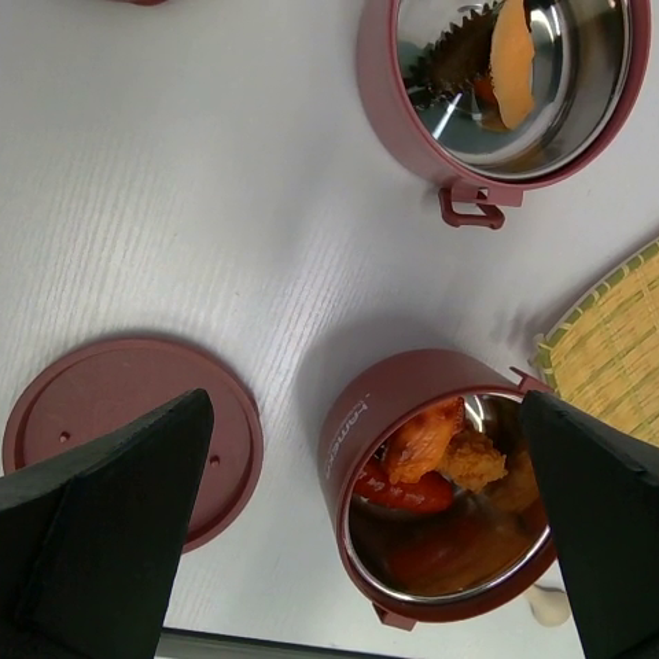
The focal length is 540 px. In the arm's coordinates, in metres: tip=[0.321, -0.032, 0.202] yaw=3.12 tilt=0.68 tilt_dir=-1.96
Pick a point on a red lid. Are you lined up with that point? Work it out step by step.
Red lid: pixel (107, 383)
Where the gripper would land if lowered vertically: (287, 292)
Gap right in the picture ~ -0.106 m
Gap up in the picture ~ -0.049 m
Picture right, in the arm's axes = (cos(yaw), sin(yaw)) = (cos(3.12), sin(3.12)) = (-1.000, 0.022)
Picture up, in the arm's axes = (-sin(yaw), cos(yaw)) = (-0.022, -1.000)
Move = gap right * picture right + gap up * picture up = -0.106 * (-1.000, 0.022) + (-0.049) * (-0.022, -1.000) = (0.107, 0.047) m
Goal = tip + move = (0.321, -0.032) + (0.107, 0.047) = (0.428, 0.015) m
Distance to move = sqrt(0.107**2 + 0.047**2) = 0.117 m
Lined up (within 0.02 m)? 0.117 >= 0.02, so no
